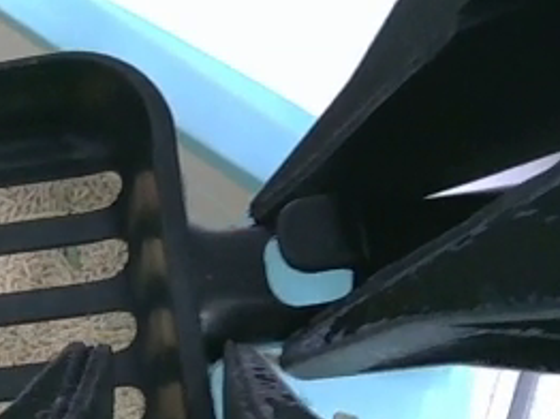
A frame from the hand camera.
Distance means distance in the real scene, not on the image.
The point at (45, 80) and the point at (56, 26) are 6.2cm apart.
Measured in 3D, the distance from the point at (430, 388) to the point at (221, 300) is 13.1cm.
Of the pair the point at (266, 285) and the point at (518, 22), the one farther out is the point at (266, 285).
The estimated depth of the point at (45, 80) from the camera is 16.1cm.
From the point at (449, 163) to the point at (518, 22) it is 3.5cm.
